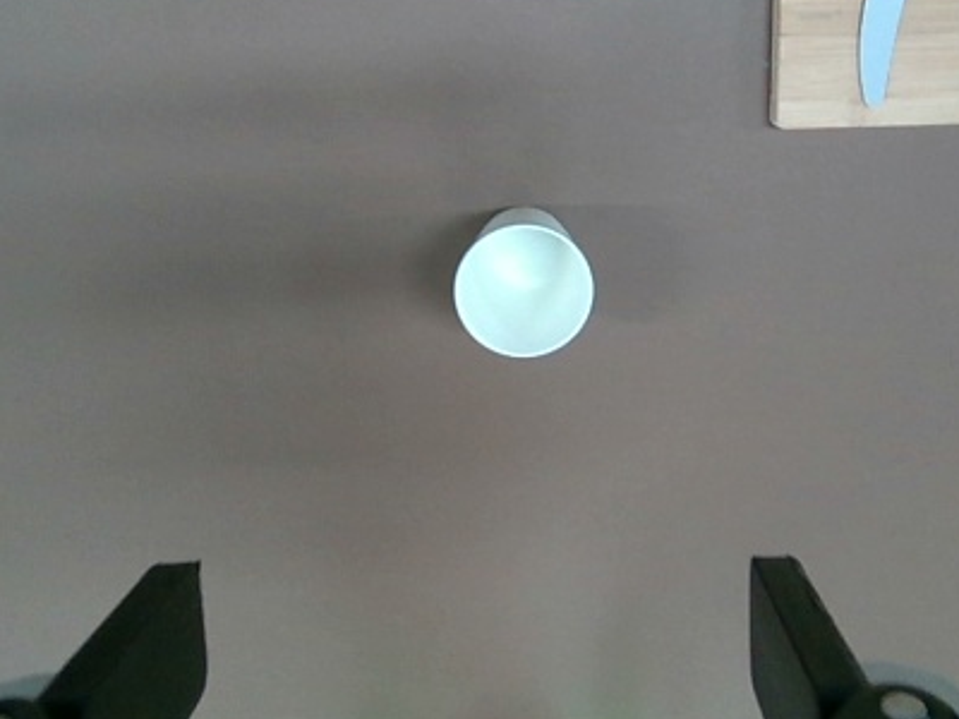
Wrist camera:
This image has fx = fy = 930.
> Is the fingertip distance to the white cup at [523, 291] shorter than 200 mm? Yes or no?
No
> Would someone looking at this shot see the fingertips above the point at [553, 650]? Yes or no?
Yes
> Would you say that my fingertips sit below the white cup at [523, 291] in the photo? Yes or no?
Yes
